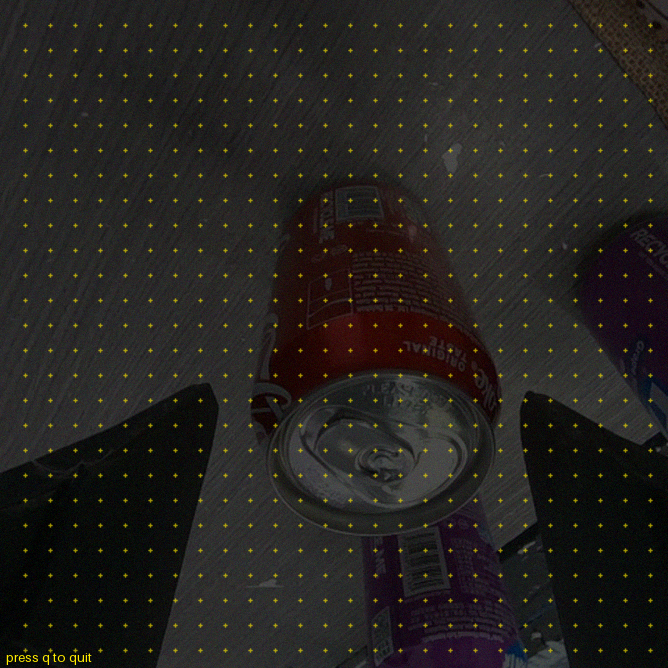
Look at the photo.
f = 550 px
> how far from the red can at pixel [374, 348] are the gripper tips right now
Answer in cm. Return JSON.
{"value_cm": 3.4}
